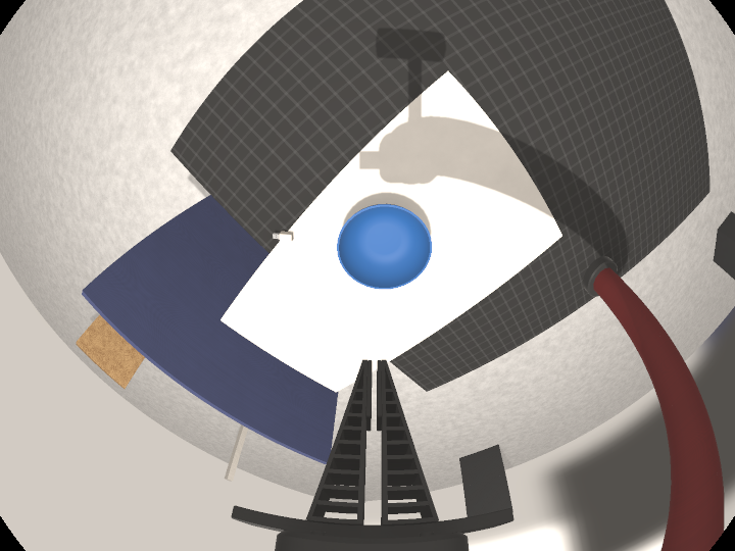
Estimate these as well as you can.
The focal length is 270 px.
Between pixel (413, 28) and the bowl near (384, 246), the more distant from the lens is the bowl near (384, 246).
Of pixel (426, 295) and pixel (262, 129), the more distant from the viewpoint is pixel (426, 295).
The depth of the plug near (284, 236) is 40.8cm.
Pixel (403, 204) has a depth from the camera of 38.9cm.
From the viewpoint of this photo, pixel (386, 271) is 43.4cm away.
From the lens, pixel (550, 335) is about 147.8cm away.
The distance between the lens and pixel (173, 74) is 75.0cm.
